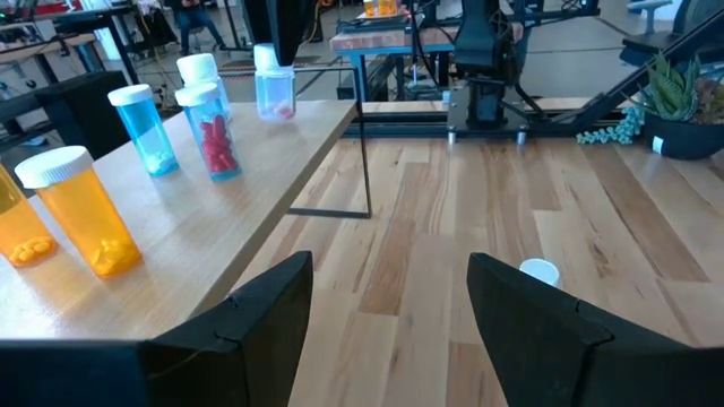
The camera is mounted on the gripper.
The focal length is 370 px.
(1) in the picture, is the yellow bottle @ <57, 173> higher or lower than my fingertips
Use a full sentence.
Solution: The yellow bottle @ <57, 173> is higher in the picture.
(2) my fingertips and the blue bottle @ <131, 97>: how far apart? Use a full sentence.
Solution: Right now, the blue bottle @ <131, 97> is 0.240 meters from the gripper tips.
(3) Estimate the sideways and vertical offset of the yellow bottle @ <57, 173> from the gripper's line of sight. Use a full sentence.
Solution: The gripper is lined up with the yellow bottle @ <57, 173> once it moves 0.141 meters left and 0.016 meters up.
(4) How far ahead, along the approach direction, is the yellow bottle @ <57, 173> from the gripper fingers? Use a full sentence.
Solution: In the pointing direction, the distance still to close between the jaws and the yellow bottle @ <57, 173> is 0.053 meters.
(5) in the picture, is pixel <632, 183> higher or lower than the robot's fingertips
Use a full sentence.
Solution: Pixel <632, 183> is higher in the picture.
